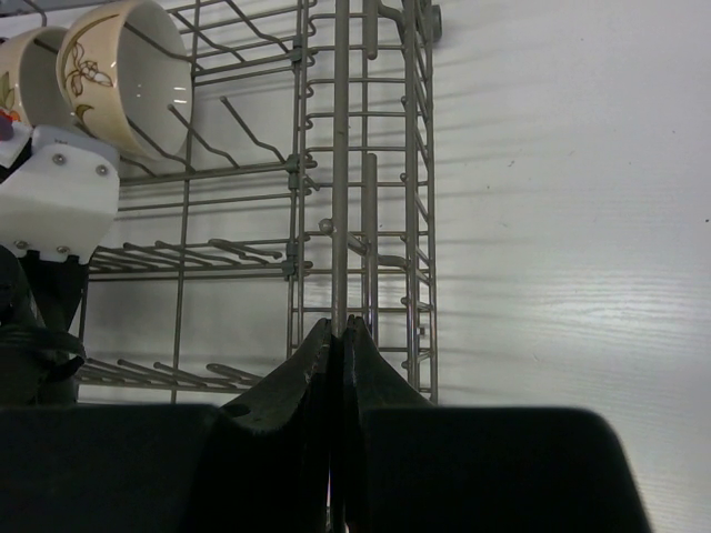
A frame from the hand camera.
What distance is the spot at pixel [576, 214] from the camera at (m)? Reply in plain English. The spot at pixel [576, 214] appears at a camera distance of 0.328 m.
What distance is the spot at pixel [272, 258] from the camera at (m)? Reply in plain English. The spot at pixel [272, 258] appears at a camera distance of 0.376 m.
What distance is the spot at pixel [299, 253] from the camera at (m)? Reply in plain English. The spot at pixel [299, 253] appears at a camera distance of 0.361 m.
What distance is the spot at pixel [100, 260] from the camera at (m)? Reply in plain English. The spot at pixel [100, 260] appears at a camera distance of 0.425 m.
